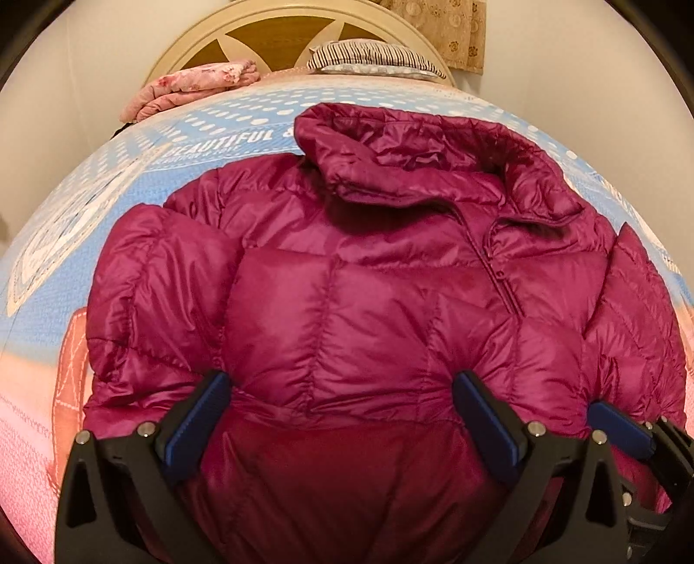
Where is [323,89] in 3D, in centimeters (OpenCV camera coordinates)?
(-3.9, -52.1, 51.9)

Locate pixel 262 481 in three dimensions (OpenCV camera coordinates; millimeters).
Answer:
(-27, 65, 74)

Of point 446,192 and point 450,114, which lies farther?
point 450,114

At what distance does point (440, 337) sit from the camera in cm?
11.1

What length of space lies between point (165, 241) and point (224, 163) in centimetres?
17.5

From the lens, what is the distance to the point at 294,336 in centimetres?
10.7

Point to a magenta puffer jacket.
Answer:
(369, 295)

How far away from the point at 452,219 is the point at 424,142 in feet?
0.325

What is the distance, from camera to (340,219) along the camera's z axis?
14.1 centimetres

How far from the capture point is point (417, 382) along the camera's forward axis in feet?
0.347

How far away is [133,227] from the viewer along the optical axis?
0.104 metres

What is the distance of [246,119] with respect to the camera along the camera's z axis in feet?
1.142

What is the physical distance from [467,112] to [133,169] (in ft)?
2.098

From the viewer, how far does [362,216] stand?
14.2 cm

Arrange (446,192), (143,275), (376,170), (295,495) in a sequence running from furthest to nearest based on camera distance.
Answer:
(446,192)
(376,170)
(143,275)
(295,495)

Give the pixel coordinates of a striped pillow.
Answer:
[373,59]

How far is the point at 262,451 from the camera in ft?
0.274

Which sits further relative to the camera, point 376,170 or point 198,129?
point 198,129

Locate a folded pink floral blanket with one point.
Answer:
(191, 87)
